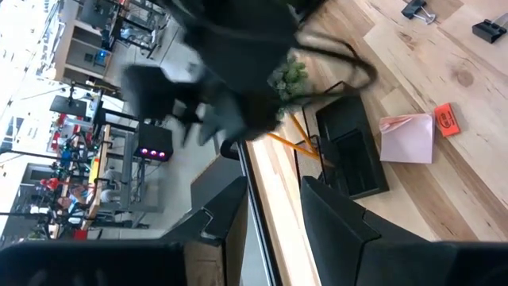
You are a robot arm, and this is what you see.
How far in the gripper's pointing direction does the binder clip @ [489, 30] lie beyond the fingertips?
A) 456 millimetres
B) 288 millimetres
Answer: B)
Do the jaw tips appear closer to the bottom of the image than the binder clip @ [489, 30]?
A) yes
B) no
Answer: A)
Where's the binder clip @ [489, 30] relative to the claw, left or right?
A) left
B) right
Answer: B)
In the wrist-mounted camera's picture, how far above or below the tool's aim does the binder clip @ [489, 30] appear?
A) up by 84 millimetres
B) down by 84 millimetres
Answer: A)
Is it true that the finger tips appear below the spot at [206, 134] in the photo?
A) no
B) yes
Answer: B)
